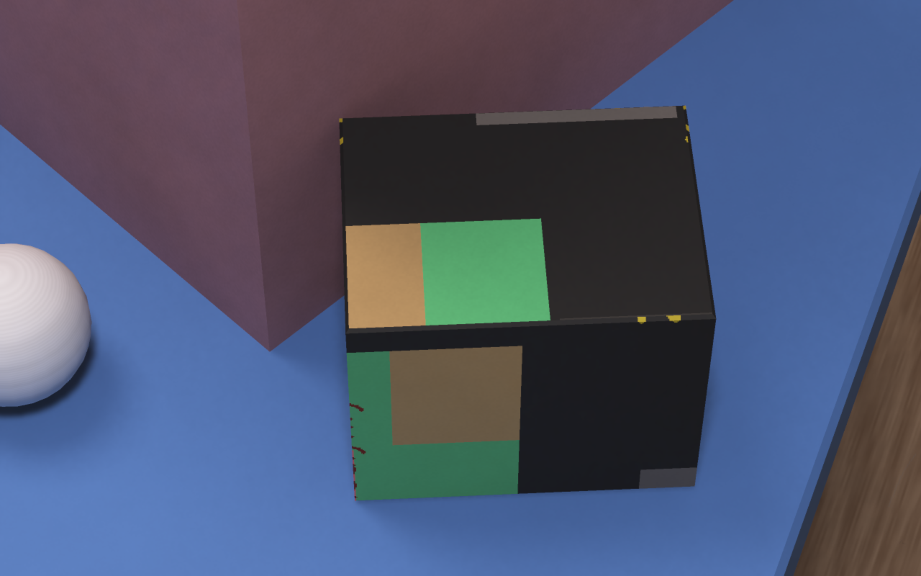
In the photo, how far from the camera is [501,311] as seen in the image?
573mm

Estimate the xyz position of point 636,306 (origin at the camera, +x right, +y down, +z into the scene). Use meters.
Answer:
(0.039, 0.004, 0.574)

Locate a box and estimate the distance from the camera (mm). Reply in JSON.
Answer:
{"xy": [524, 302], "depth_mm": 574}

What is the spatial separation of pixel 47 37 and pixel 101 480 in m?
0.111

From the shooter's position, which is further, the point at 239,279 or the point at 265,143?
the point at 239,279

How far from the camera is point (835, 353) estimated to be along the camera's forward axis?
2.133 ft

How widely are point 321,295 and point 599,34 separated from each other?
0.340 feet

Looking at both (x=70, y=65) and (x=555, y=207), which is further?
(x=70, y=65)

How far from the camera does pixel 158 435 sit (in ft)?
2.081

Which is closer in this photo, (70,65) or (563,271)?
(563,271)

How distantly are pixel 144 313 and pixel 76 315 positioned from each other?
0.038m

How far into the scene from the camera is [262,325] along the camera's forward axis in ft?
2.112

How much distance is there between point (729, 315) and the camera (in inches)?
25.90

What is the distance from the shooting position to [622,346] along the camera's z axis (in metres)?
0.579

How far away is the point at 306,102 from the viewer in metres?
0.596

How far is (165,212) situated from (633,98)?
138 mm

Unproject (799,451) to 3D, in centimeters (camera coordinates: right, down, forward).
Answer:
(8.3, 4.0, 63.2)

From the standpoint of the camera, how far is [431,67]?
2.060 ft
